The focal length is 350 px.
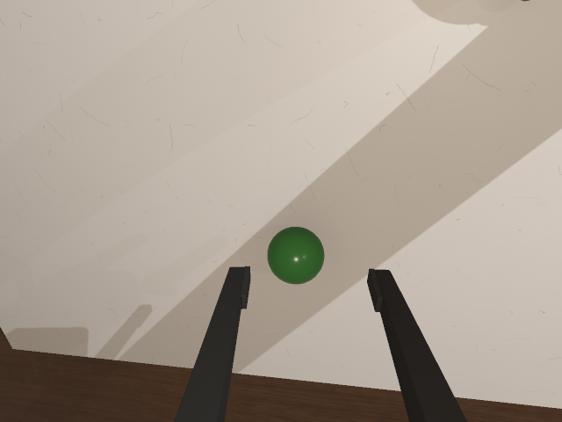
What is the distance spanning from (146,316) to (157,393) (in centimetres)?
190.5

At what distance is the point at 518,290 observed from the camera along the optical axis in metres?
0.259

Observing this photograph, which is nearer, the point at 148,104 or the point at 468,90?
the point at 468,90

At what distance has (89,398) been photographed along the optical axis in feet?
7.006

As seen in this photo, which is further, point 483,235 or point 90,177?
point 90,177

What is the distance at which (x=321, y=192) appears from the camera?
262 mm

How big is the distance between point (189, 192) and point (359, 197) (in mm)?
136

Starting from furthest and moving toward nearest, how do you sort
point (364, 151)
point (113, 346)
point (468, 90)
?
point (113, 346) > point (364, 151) > point (468, 90)

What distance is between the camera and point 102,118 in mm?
278

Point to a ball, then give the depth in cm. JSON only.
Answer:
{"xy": [295, 255], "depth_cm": 24.3}

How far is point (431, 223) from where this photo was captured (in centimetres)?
25.3

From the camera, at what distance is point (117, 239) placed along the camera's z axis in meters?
0.328

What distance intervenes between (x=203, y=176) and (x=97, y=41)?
12.0cm

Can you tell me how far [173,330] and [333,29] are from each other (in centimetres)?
31.0

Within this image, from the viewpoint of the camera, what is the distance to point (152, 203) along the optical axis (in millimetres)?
301

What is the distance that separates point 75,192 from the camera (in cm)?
31.5

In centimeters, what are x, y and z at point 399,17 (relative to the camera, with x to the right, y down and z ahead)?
(6.9, -11.3, 20.5)

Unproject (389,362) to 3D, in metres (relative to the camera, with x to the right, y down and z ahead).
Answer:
(0.097, 0.135, 0.315)
